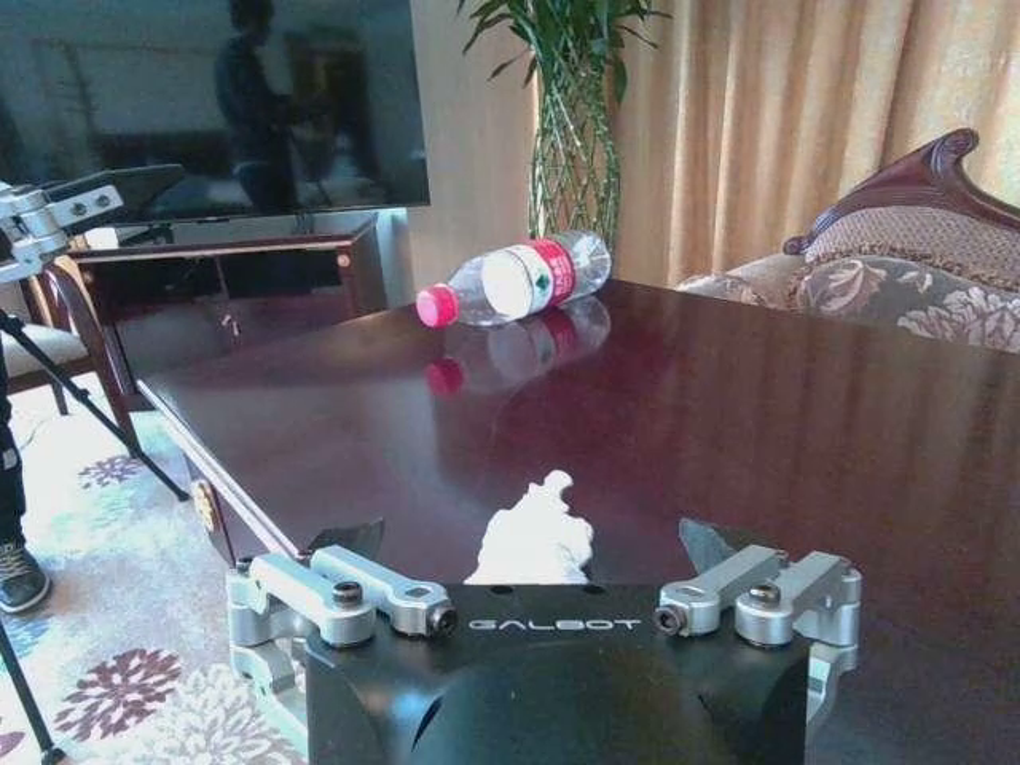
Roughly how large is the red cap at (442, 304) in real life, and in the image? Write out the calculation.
Real size ≈ 3.3 cm
Edges: (418, 313), (456, 300)
Size in pixels = √((456 − 418)² + (313 − 300)²) = 40 px
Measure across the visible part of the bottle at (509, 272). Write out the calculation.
Real size ≈ 5.9 cm
Edges: (502, 249), (524, 314)
Size in pixels = √((524 − 502)² + (314 − 249)²) = 69 px
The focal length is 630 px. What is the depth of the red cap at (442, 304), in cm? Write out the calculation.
Depth = focal length × real size / size in pixels = 630 × 3.3 / 40 = 52.0 cm
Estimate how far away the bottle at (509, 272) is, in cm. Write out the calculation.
Depth = focal length × real size / size in pixels = 630 × 5.9 / 69 = 53.9 cm
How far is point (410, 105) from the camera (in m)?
2.176
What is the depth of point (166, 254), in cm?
221.0
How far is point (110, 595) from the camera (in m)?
1.475
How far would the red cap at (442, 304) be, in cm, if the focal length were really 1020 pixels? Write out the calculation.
Depth = focal length × real size / size in pixels = 1020 × 3.3 / 40 = 84.2 cm
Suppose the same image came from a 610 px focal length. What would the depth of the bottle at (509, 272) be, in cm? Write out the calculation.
Depth = focal length × real size / size in pixels = 610 × 5.9 / 69 = 52.2 cm
